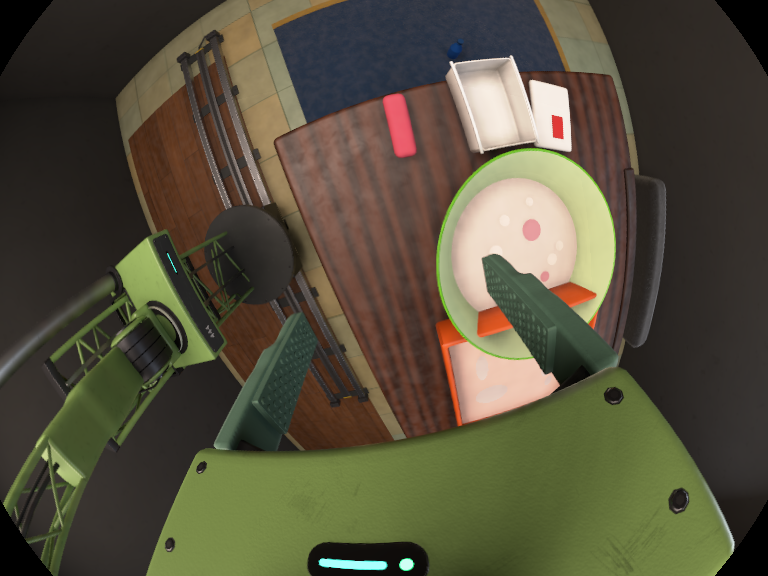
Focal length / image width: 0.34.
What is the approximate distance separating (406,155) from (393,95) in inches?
5.52

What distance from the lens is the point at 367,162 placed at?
0.547 metres

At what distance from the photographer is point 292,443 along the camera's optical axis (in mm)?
2163

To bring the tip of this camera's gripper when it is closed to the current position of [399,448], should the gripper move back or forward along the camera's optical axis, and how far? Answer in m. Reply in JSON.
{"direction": "back", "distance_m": 0.103}

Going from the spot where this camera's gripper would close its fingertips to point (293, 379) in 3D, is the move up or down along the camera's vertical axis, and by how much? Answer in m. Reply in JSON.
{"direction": "down", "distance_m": 0.036}

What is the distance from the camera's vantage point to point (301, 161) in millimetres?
542

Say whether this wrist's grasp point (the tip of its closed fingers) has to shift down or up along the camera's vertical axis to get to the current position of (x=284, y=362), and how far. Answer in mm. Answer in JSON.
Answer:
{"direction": "down", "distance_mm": 26}

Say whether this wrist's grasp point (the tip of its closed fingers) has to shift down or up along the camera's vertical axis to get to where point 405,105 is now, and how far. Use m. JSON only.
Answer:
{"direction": "up", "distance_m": 0.396}

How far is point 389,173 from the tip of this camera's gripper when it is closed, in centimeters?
49.0

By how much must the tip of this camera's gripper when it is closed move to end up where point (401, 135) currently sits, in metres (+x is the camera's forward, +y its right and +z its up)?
(0.348, 0.031, 0.330)

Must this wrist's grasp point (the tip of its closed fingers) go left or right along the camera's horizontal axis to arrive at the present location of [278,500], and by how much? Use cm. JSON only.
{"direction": "left", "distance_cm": 2.6}

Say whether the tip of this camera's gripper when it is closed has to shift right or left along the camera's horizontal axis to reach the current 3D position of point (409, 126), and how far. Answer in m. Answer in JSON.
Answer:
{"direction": "right", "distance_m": 0.048}

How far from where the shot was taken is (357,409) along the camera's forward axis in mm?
1888

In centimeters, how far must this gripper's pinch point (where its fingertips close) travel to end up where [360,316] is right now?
57.8

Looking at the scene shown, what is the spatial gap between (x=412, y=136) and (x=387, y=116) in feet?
0.229

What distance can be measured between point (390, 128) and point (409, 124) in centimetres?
4.2

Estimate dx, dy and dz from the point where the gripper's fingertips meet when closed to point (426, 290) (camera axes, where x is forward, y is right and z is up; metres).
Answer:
(0.535, 0.105, 0.002)

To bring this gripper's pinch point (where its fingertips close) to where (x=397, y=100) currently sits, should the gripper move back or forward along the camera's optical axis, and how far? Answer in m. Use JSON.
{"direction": "forward", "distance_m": 0.314}

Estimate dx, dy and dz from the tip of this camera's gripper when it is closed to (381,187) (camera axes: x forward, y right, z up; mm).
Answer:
(425, -11, 236)

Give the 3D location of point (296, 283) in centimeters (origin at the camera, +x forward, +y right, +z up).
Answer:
(143.7, -49.4, 2.5)
